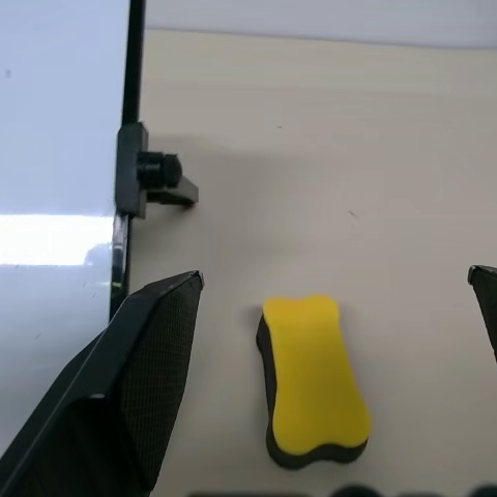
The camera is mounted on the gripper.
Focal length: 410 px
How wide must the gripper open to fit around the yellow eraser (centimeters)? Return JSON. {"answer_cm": 3.5}
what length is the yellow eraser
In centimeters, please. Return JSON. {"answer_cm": 6.4}
